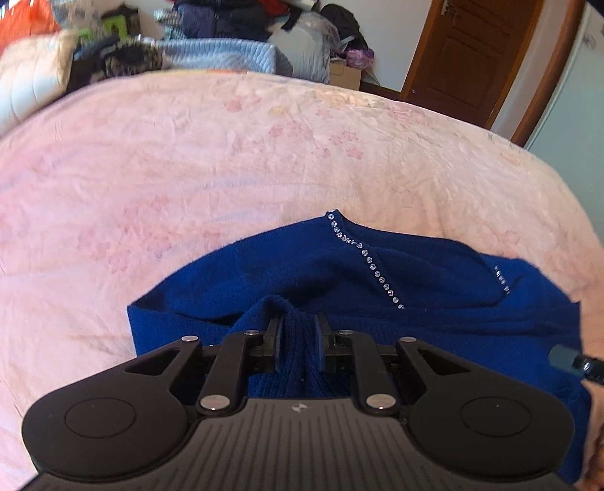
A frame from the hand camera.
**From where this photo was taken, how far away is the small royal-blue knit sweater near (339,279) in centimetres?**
21.3

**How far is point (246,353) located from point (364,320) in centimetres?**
10.2

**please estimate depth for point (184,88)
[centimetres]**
39.8

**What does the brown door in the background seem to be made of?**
Wood

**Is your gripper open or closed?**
It is mostly closed, with only a narrow gap between the fingertips.

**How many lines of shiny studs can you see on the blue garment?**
Two lines

